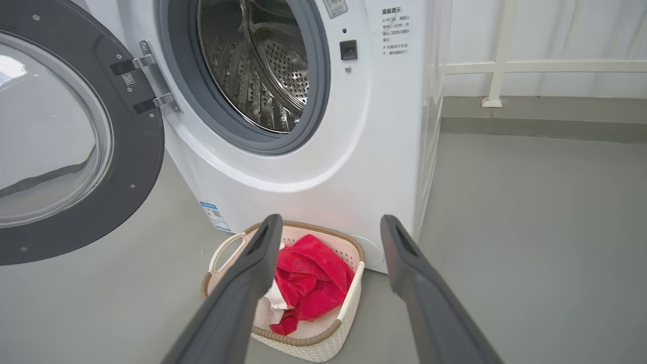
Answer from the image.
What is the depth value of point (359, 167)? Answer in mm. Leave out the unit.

412

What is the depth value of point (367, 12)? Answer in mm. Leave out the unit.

275

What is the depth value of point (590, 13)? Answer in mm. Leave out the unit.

828

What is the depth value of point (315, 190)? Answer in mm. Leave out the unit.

490

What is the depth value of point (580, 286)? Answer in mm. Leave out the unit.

492

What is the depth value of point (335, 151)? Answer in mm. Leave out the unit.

430

